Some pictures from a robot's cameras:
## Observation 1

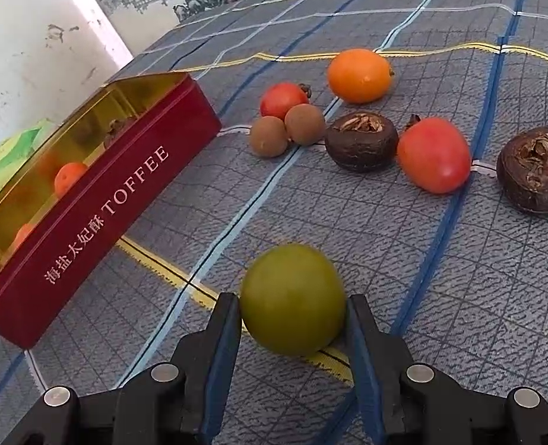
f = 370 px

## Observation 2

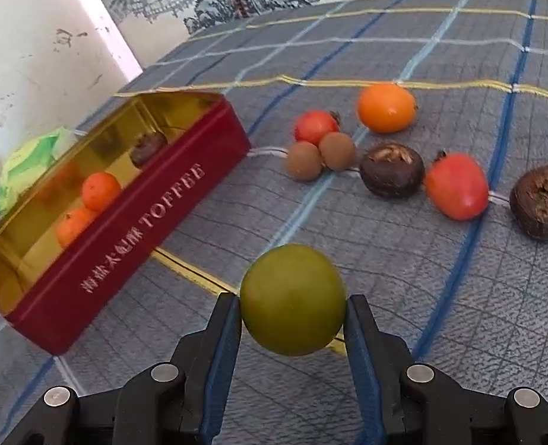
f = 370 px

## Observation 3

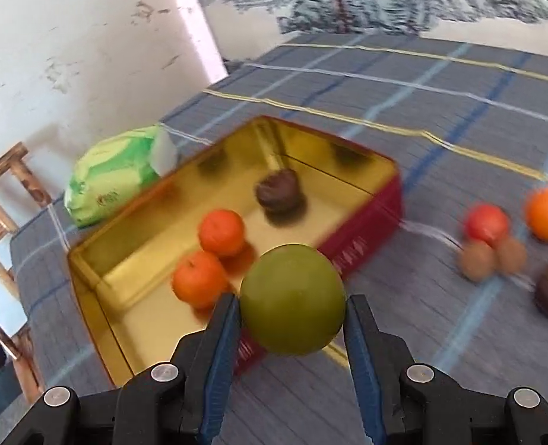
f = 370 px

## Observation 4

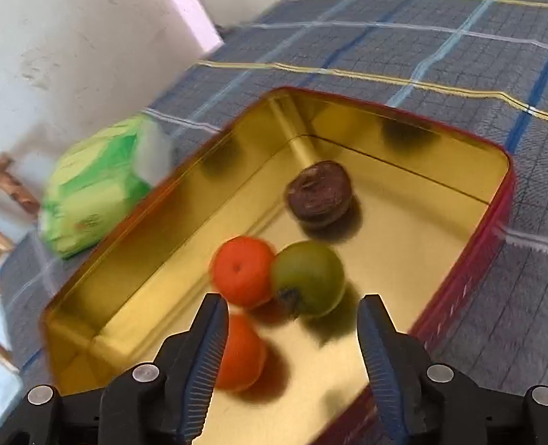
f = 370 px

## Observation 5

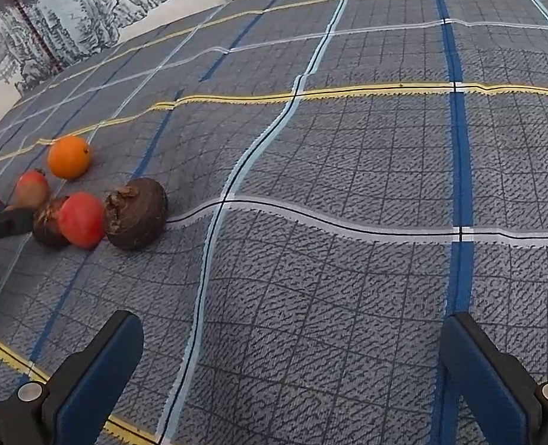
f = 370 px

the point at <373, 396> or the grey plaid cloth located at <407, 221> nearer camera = point at <373, 396>
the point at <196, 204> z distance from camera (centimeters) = 19.9
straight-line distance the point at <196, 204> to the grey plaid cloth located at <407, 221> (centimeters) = 11.2
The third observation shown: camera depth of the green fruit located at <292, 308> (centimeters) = 10.9
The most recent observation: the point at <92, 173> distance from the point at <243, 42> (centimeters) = 19.9
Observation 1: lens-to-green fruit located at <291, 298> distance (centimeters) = 11.0
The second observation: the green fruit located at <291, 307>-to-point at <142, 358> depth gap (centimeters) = 8.3
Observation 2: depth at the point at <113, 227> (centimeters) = 22.6
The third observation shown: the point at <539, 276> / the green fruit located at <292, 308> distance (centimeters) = 17.1
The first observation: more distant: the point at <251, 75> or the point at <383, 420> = point at <251, 75>
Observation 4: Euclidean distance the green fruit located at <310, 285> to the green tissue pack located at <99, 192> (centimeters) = 20.1
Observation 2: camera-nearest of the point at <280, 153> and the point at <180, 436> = point at <180, 436>
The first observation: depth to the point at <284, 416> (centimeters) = 11.9
